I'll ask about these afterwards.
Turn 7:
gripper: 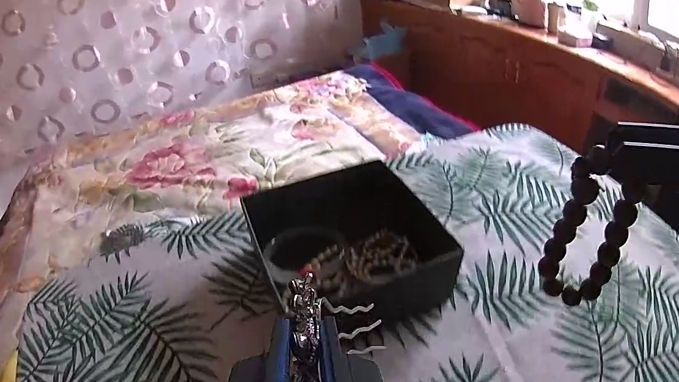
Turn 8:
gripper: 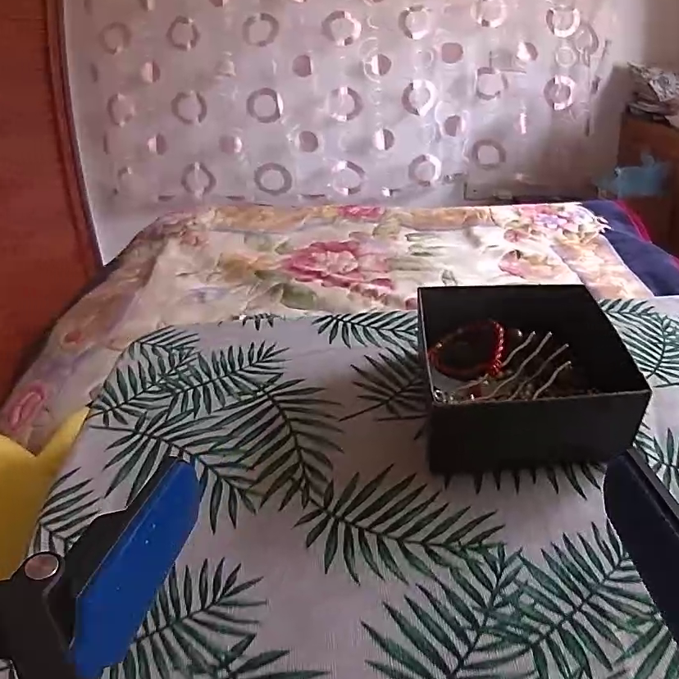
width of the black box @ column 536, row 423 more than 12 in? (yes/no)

no

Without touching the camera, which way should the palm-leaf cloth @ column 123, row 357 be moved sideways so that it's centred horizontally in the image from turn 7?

right

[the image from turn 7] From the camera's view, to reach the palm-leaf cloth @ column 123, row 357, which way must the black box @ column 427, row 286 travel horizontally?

left

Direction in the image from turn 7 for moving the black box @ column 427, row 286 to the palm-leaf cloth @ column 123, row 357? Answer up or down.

down

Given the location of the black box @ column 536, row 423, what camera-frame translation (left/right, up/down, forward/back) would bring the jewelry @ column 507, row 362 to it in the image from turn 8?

0.2 in to the right, 1.1 in down, 2.4 in back

